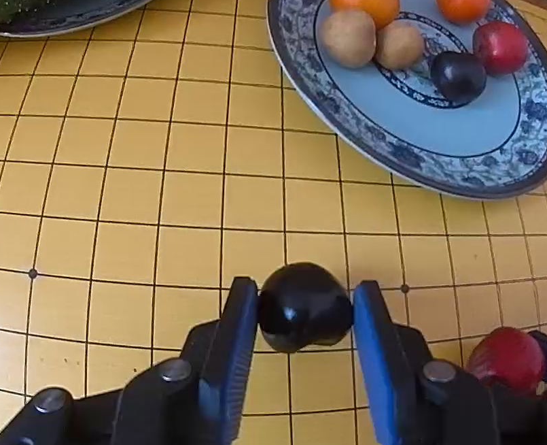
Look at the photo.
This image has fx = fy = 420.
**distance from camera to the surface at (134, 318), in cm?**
About 13.7 cm from the camera.

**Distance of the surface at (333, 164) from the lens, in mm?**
The depth is 171 mm.

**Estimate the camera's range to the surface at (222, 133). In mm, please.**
Looks like 167 mm.

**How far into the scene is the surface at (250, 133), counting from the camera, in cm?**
It's 16.9 cm away.

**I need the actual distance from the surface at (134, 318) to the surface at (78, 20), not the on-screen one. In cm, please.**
My estimate is 13.2 cm.

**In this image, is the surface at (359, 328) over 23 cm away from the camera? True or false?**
false

